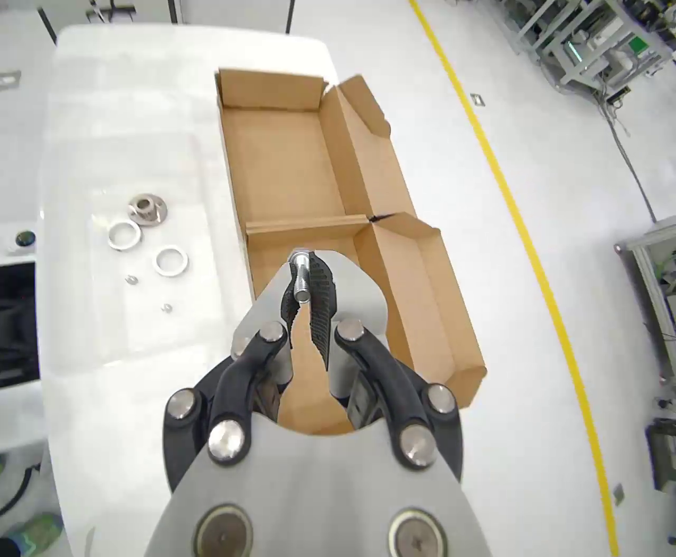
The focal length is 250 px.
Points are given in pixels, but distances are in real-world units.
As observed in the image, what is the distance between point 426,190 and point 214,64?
1321 millimetres

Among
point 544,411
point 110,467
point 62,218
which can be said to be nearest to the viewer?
point 110,467

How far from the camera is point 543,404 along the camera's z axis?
135.7 centimetres

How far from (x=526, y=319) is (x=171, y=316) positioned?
6.002 feet

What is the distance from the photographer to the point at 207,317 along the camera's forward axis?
38.9 centimetres

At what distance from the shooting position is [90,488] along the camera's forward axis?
0.295 metres

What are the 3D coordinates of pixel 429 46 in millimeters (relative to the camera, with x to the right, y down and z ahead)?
(846, -1837, 1998)

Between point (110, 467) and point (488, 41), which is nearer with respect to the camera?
point (110, 467)

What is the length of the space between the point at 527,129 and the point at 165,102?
8.878 ft

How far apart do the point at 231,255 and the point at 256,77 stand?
34.5cm

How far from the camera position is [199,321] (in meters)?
0.384

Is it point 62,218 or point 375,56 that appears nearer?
point 62,218

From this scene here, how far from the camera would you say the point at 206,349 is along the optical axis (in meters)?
0.377

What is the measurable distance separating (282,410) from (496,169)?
212.3 cm

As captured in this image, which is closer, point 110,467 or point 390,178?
point 110,467

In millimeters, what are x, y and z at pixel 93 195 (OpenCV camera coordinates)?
(-367, -115, 390)

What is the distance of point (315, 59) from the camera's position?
61.7 cm

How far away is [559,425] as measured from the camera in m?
1.350

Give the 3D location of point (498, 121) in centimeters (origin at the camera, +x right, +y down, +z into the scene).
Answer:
(138.3, -118.9, 196.2)

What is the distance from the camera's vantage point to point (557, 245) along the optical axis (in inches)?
68.87

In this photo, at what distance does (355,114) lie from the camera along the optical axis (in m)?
0.574

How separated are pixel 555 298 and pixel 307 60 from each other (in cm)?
198.4

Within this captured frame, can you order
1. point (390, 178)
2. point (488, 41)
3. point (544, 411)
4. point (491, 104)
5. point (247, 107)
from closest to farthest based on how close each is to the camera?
1. point (247, 107)
2. point (390, 178)
3. point (544, 411)
4. point (491, 104)
5. point (488, 41)
